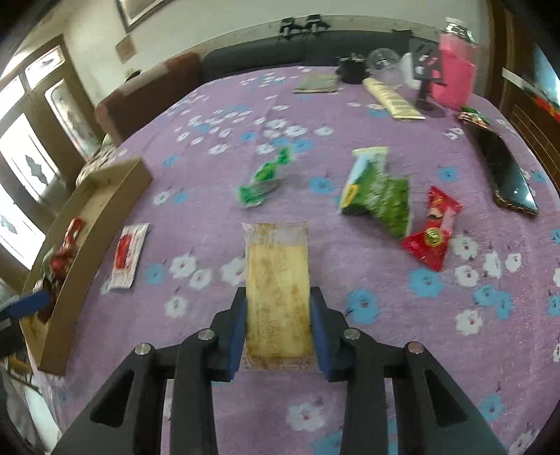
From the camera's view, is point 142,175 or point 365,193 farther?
point 142,175

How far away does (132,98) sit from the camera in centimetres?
90.7

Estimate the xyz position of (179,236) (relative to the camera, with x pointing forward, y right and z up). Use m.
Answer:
(0.181, -0.090, 0.000)

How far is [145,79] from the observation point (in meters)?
0.924

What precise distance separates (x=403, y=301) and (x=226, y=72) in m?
1.666

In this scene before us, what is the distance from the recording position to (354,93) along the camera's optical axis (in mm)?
300

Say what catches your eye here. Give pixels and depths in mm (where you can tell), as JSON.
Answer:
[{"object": "doors", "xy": [31, 154]}, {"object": "green packets", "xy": [378, 196], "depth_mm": 130}]

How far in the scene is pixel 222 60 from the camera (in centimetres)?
110.9

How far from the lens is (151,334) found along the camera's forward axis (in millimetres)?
130

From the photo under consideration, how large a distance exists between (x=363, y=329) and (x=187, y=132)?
0.375m

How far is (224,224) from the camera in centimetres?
17.8

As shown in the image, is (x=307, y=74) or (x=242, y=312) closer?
(x=242, y=312)

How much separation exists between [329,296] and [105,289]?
21.3cm

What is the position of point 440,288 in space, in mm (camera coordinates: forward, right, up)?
(110, 106, -34)

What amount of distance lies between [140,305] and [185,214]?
0.096 m

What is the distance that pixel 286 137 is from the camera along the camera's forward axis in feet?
0.776

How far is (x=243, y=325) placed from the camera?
93 mm

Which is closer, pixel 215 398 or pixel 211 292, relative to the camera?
pixel 215 398
